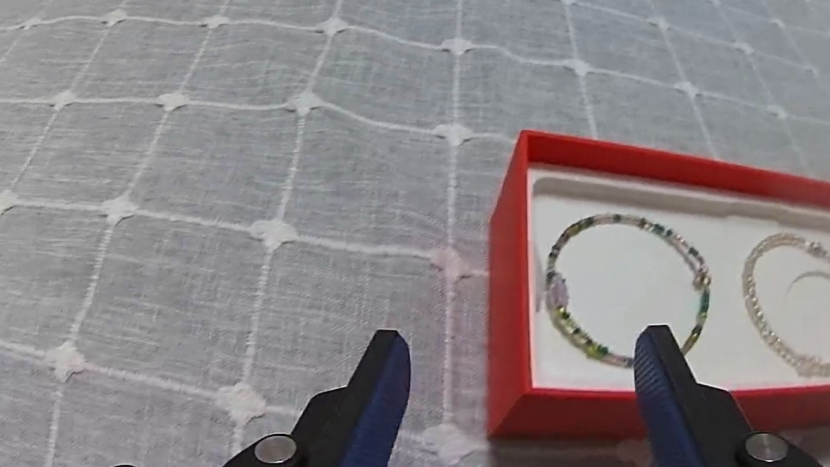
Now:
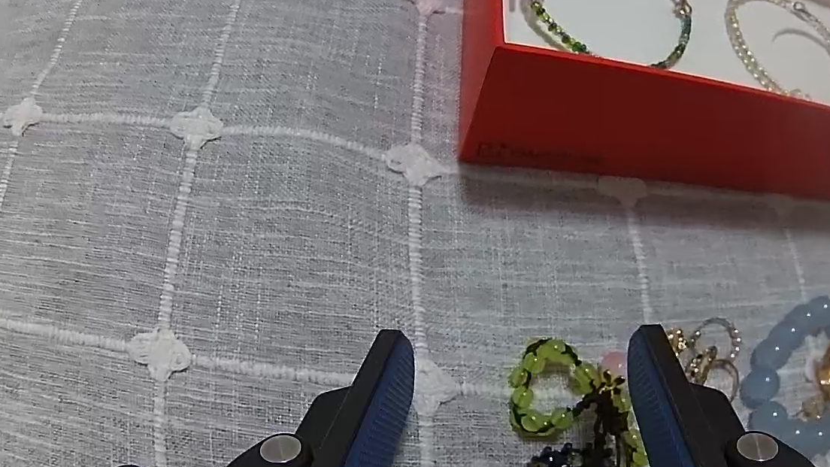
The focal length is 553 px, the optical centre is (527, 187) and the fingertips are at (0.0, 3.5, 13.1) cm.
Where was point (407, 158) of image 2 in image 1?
[440, 437]
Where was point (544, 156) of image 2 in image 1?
[567, 435]
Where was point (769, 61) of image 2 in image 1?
[782, 321]
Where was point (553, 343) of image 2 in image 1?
out of view
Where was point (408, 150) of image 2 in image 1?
[441, 430]
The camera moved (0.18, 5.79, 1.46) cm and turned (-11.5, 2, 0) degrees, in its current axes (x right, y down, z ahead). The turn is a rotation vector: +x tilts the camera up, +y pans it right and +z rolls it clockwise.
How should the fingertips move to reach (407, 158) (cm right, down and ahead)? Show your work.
Same point in image 1: (440, 437)
Lens distortion: too large to triangulate
Estimated depth: about 16.8 cm
Right of the camera = (x - centre x) * depth / focal length = (407 - 527) * 16.8 / 553 = -3.6 cm
Down from the camera = (y - centre y) * depth / focal length = (158 - 187) * 16.8 / 553 = -0.9 cm
Offset = (right, down, depth) - fingertips = (-3.6, -0.9, 16.8) - (0.0, 3.5, 13.1) = (-3.6, -4.4, 3.7) cm
Would closing now pinch that exact spot? no
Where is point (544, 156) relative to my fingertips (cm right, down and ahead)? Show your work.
Same point in image 1: (567, 435)
Lens distortion: too large to triangulate
Estimated depth: about 17.3 cm
Right of the camera = (x - centre x) * depth / focal length = (544 - 527) * 17.3 / 553 = 0.5 cm
Down from the camera = (y - centre y) * depth / focal length = (156 - 187) * 17.3 / 553 = -1.0 cm
Offset = (right, down, depth) - fingertips = (0.5, -1.0, 17.3) - (0.0, 3.5, 13.1) = (0.5, -4.5, 4.2) cm
Would closing now pinch that exact spot? no
